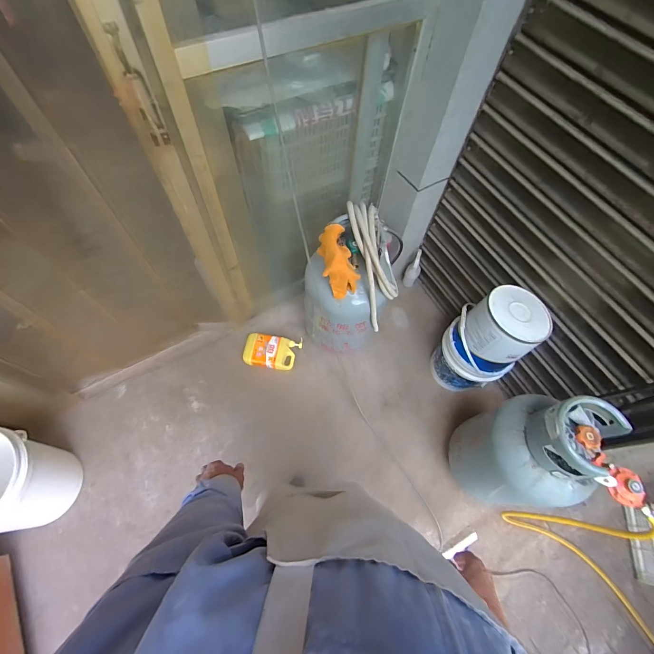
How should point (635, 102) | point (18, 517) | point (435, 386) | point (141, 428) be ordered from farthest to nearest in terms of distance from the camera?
point (435, 386)
point (141, 428)
point (18, 517)
point (635, 102)

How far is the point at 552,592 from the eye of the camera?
1353 mm

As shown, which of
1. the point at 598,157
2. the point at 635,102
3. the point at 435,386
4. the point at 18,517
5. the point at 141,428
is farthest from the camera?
the point at 435,386

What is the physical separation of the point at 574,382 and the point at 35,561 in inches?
81.16

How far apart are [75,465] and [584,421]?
1.731m

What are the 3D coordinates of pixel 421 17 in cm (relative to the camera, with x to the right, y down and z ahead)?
(24.6, -80.8, 87.6)

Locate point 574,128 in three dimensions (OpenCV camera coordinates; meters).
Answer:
(0.649, -0.521, 0.879)

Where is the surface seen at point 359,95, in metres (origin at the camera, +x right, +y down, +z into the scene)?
(0.099, -0.714, 1.035)

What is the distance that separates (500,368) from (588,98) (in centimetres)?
87.1

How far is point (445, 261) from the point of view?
1.623 metres

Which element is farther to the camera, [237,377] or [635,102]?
[237,377]

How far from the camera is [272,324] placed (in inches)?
65.96

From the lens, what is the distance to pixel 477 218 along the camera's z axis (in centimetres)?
134.6

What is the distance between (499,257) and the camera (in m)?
1.346

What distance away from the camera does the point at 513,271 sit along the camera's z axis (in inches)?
51.36

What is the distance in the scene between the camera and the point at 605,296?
102.5 cm

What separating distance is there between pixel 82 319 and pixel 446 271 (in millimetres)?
1554

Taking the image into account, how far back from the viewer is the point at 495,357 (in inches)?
48.99

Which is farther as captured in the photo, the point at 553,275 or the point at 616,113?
the point at 553,275

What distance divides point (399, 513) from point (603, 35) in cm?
152.5

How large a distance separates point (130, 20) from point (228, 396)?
1245mm

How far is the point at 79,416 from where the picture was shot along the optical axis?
140.8 cm

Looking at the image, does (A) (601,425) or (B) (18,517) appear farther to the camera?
(B) (18,517)
